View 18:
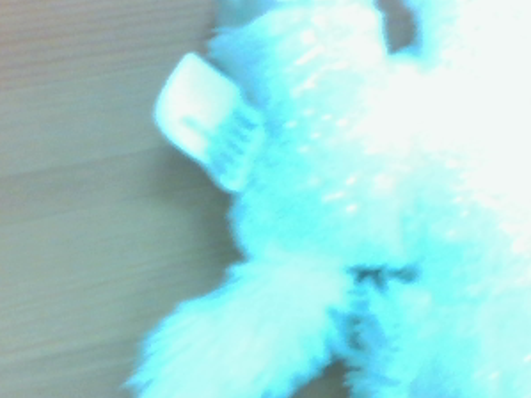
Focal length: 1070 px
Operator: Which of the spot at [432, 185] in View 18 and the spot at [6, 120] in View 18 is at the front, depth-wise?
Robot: spot at [432, 185] in View 18
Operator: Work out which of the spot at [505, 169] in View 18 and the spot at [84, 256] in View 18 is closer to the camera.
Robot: spot at [505, 169] in View 18
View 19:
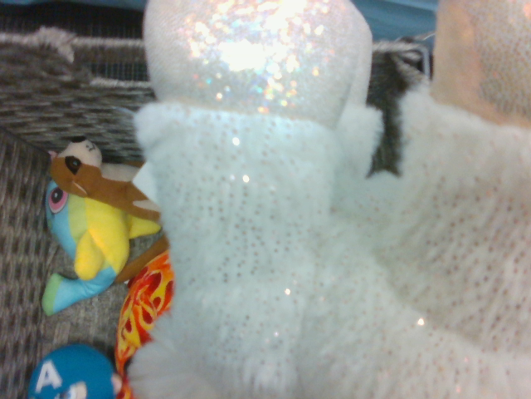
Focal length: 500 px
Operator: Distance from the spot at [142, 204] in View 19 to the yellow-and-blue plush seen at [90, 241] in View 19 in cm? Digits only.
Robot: 6.4
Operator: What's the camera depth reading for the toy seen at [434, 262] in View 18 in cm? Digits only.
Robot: 26.7
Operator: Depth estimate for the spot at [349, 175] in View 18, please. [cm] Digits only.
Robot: 26.8
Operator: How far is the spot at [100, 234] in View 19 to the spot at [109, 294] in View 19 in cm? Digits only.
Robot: 7.7
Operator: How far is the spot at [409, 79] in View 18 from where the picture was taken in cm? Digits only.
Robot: 27.3
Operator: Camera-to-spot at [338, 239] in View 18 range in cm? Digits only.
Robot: 27.3
